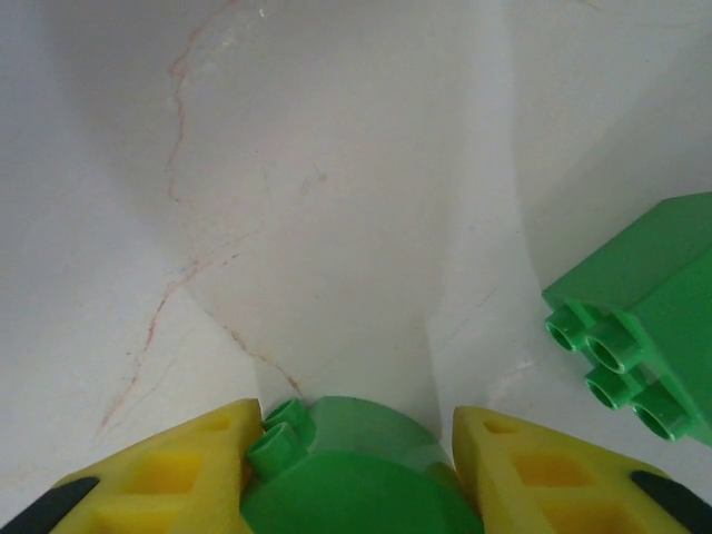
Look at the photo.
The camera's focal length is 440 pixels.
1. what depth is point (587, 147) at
10 centimeters
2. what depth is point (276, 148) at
10 centimeters
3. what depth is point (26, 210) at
10 centimeters
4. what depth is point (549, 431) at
8 centimeters
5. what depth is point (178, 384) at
10 centimeters
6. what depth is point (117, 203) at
10 centimeters
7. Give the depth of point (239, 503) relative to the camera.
7 centimeters
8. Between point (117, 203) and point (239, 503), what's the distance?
7 centimeters
